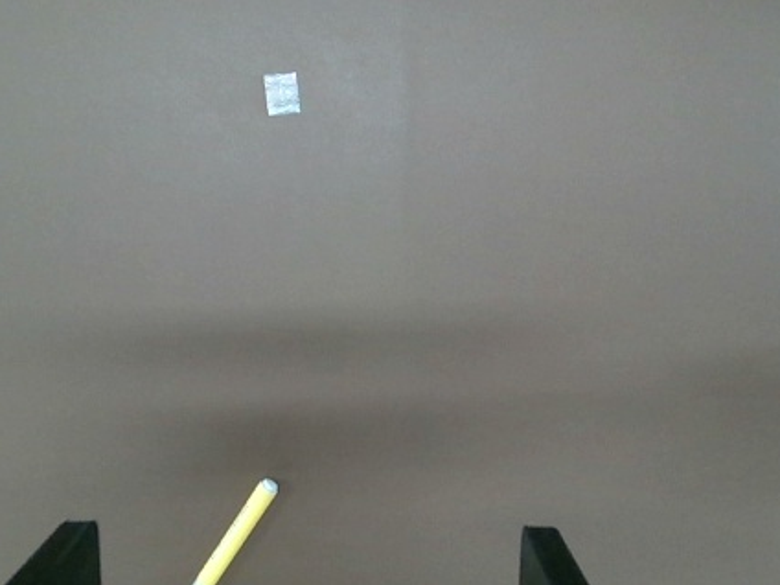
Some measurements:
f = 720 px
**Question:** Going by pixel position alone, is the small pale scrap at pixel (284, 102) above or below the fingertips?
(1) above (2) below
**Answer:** 1

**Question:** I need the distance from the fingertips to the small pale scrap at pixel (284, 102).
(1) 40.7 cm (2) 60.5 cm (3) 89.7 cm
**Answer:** 1

